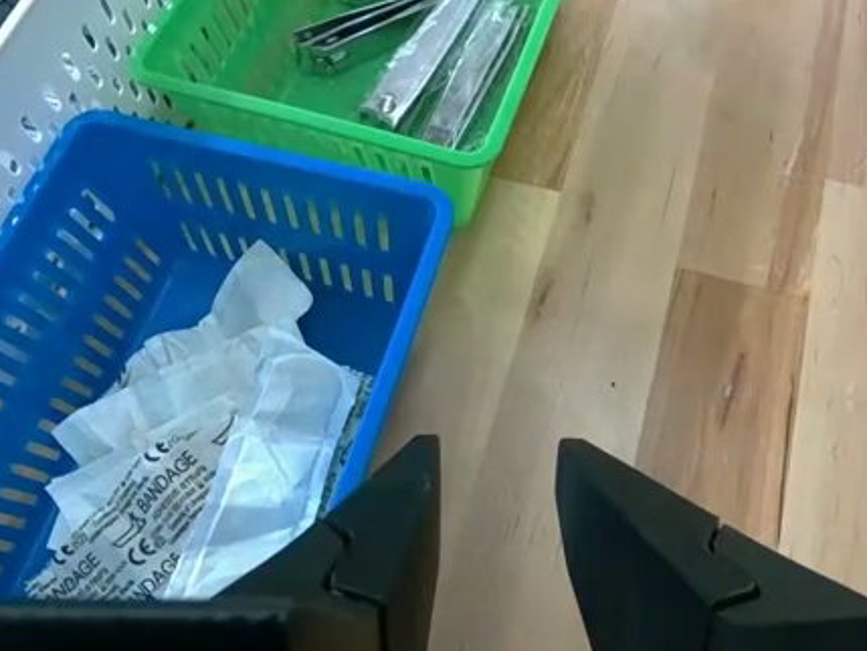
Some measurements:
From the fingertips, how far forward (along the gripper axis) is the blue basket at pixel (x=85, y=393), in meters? 0.090 meters
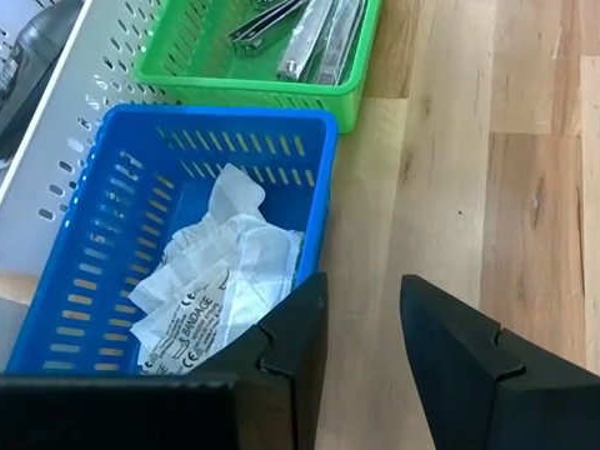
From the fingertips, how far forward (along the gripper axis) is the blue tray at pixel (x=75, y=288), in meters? 0.059 meters
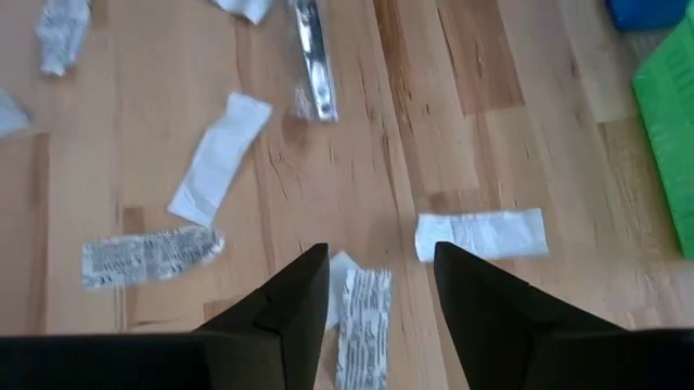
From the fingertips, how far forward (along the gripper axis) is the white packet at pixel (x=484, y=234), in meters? 0.096 meters
